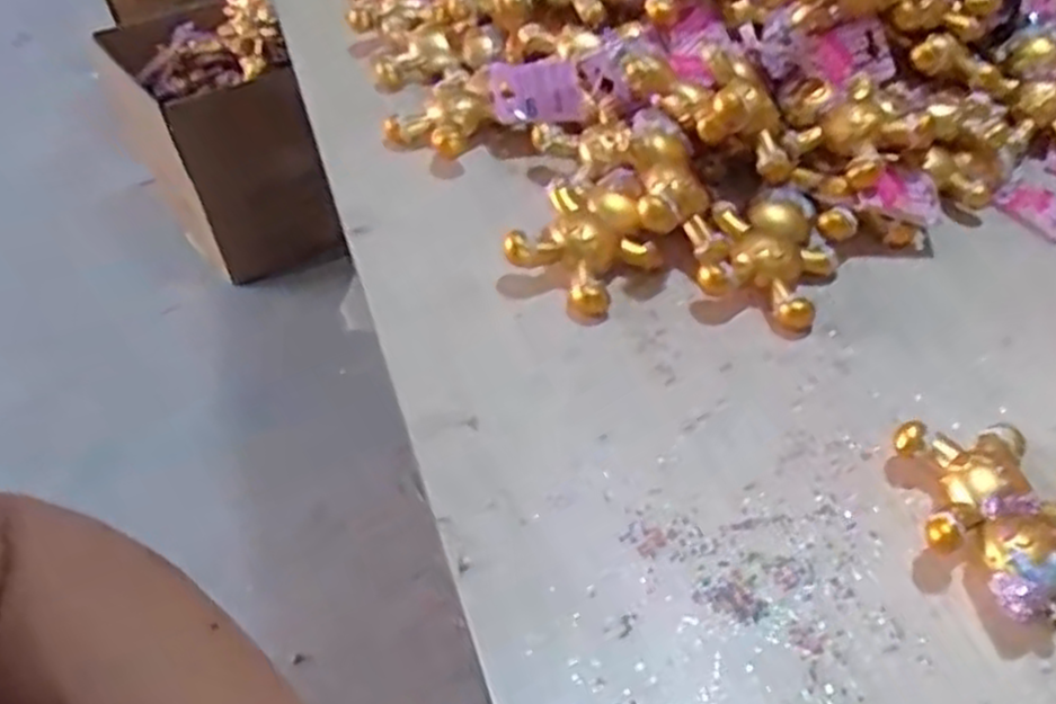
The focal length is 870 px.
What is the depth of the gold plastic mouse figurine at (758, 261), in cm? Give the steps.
Edge pixels: (786, 187), (786, 336)
True size ≈ 9.4 cm
Size in the image = 336 − 187 = 149 px
Depth = focal length × true size ÷ size in the image = 870 × 9.4 ÷ 149 = 54.9 cm
